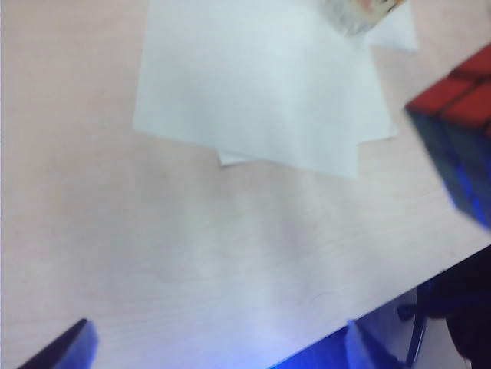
Must the jaws be moved left so they line up with the bottle? -> no
State the up/down offset of the bottle from the gripper's pointing line in the gripper's own frame. -> up: 5.7 centimetres
How far ahead of the fingertips is the bottle, measured along the gripper's pointing direction? -> roughly 31.6 centimetres
